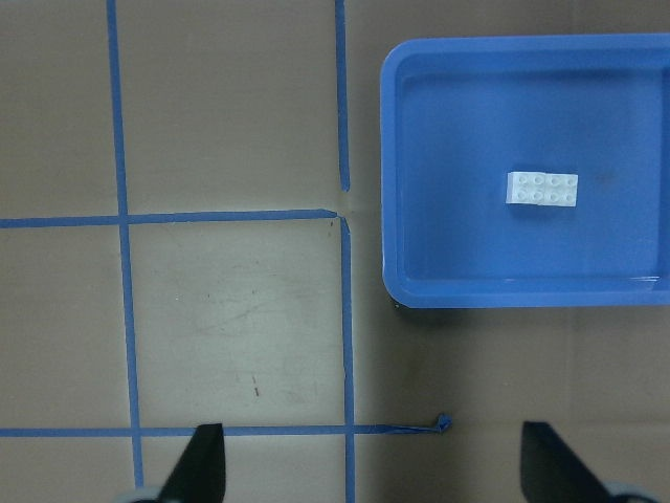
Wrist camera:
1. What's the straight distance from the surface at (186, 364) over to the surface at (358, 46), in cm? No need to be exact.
39 cm.
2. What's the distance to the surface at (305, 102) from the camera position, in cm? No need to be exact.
52 cm.
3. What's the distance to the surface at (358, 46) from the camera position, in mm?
510 mm.
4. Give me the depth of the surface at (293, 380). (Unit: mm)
544 mm.
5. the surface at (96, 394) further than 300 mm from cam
Yes.
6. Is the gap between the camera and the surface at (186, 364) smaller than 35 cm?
No.
